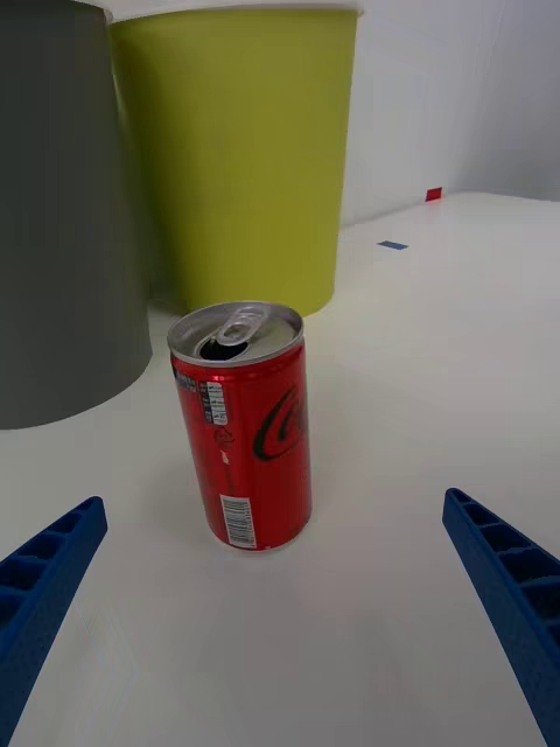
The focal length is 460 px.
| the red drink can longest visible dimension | 4.3 inches. |
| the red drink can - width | 1.9 inches. |
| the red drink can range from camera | 6.7 inches. |
